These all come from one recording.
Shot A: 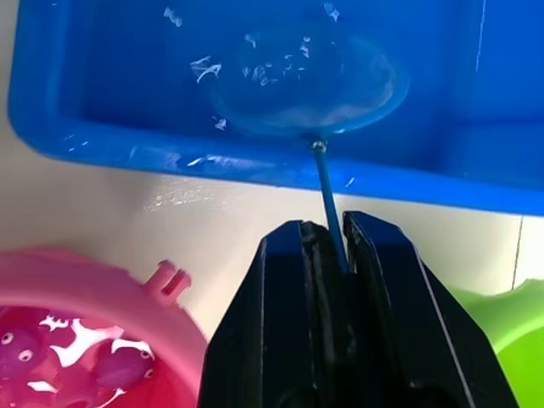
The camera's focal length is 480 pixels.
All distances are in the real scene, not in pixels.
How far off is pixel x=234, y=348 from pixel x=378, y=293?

about 0.8 in

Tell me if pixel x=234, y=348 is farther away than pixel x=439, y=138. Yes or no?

no

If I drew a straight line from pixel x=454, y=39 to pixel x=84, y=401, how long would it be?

about 9.0 in

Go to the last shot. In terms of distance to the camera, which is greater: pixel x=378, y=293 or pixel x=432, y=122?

pixel x=432, y=122

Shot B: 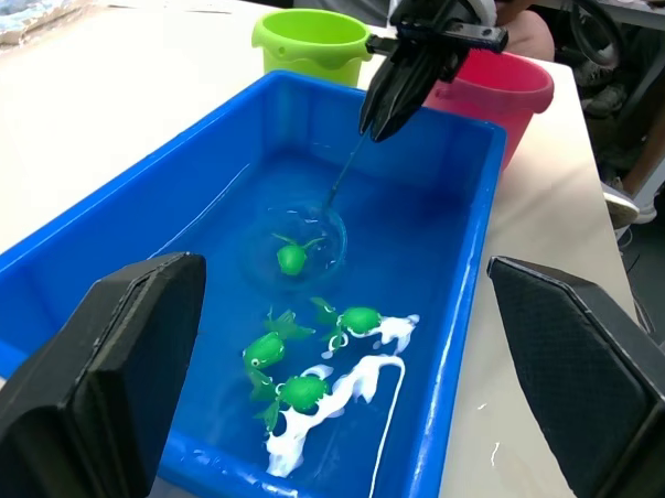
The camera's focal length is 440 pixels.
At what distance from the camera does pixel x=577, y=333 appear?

about 2.7 in

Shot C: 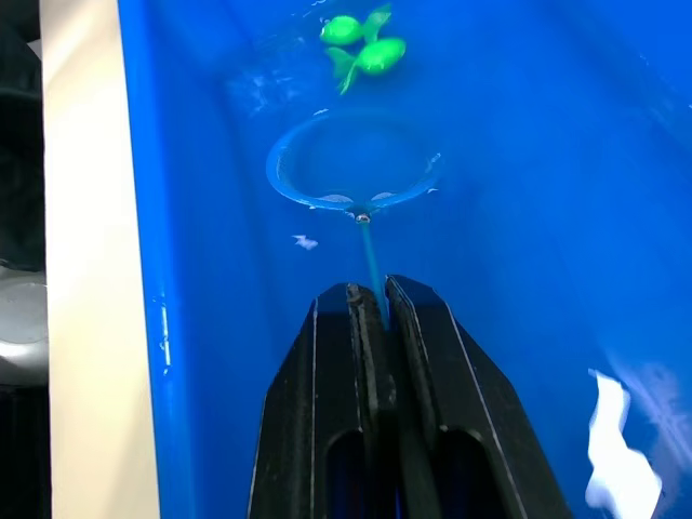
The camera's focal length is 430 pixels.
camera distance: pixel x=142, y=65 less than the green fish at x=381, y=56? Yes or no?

yes

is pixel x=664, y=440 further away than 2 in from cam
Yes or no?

yes

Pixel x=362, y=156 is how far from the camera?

about 7.1 in

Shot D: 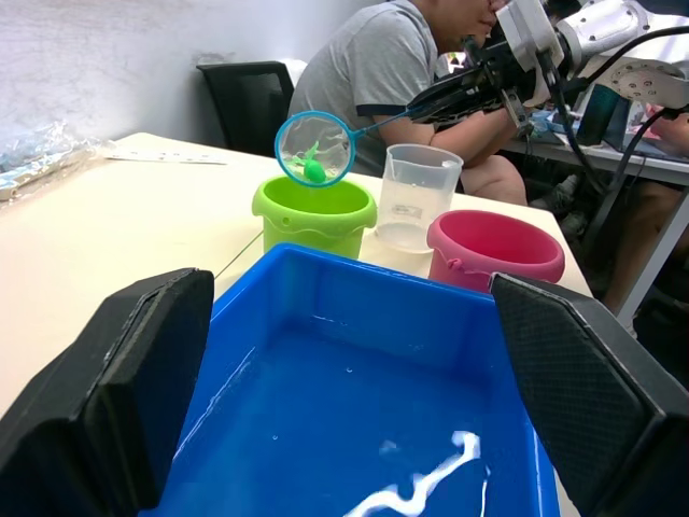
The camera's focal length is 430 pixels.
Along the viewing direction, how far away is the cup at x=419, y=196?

about 19.8 in

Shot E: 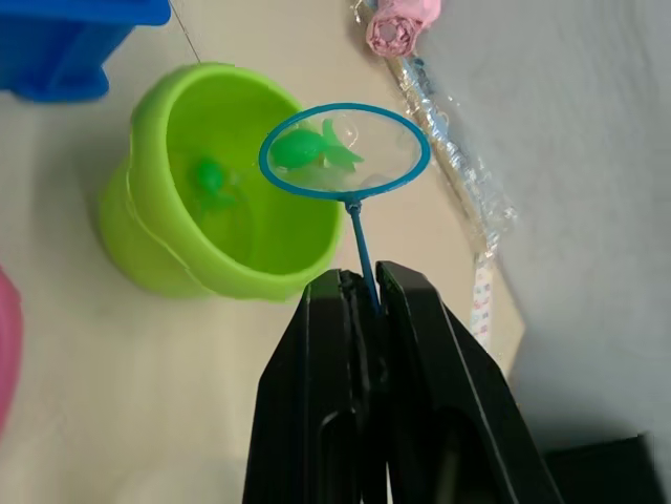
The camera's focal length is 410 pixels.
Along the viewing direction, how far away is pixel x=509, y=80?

about 22.4 in

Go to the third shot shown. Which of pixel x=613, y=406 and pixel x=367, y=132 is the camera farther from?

pixel x=367, y=132

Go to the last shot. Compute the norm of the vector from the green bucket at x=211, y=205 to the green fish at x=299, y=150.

about 3.8 in

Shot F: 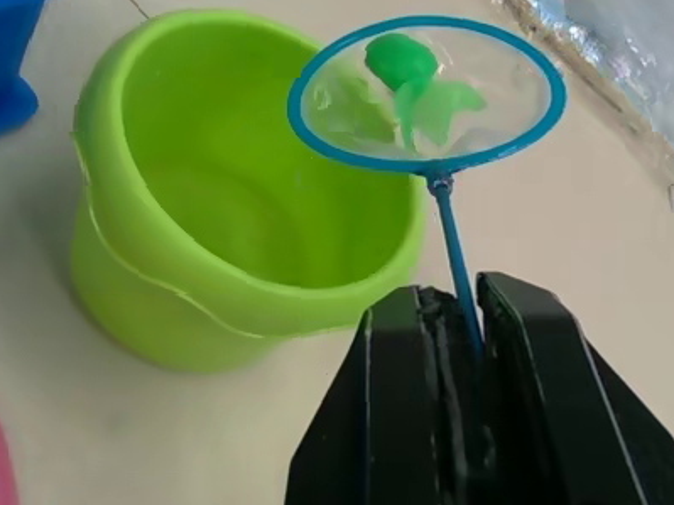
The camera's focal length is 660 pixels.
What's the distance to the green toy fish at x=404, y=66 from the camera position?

about 7.9 in

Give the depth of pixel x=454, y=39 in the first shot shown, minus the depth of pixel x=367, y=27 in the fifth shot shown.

-10.9 in

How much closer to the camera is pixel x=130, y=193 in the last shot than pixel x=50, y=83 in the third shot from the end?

18.8 in

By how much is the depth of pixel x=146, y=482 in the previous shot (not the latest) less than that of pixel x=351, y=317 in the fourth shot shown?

3.7 in

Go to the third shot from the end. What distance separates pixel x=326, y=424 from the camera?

about 10.7 in

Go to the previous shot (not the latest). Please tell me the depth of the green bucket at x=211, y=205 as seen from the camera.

about 10.4 in

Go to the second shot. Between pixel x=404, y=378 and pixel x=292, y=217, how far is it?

about 5.9 in

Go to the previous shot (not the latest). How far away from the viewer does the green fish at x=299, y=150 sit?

about 7.6 in

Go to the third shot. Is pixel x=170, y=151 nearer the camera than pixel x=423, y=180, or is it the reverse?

pixel x=170, y=151

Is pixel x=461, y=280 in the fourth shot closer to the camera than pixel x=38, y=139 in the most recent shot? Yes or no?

no

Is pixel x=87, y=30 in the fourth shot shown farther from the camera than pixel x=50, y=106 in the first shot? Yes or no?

yes

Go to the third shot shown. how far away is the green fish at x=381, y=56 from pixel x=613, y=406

about 6.6 in

